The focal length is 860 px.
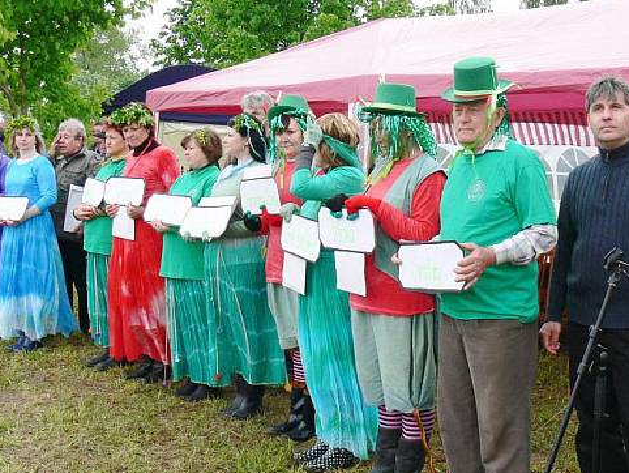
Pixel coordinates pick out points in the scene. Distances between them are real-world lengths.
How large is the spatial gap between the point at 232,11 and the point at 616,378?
1676 centimetres

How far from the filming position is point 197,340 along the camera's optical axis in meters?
5.59

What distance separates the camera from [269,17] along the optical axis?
18.7m

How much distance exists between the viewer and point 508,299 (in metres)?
3.29

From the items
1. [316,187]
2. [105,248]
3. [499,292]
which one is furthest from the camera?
[105,248]

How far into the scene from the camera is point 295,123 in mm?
4429

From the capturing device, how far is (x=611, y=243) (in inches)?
125

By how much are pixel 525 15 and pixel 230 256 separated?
3.33 metres

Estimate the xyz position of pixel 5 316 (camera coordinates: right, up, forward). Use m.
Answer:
(-2.41, -0.63, 6.92)

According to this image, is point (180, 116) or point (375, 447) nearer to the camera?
point (375, 447)

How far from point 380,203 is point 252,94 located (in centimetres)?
171

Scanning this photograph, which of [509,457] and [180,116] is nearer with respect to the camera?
[509,457]

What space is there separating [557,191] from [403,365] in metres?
5.93

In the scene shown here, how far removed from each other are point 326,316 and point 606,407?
1.47m

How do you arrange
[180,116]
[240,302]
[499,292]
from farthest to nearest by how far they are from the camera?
1. [180,116]
2. [240,302]
3. [499,292]

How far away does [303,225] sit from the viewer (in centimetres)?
421

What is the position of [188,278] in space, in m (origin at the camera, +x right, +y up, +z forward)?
(-0.79, -0.27, 5.48)

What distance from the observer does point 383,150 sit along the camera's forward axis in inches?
150

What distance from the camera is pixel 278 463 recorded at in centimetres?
448

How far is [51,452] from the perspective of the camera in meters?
4.80

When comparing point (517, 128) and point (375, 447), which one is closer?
point (375, 447)

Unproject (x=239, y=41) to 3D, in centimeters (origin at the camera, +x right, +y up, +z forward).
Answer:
(-158, 414, 1842)

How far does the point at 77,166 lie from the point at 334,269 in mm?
3548
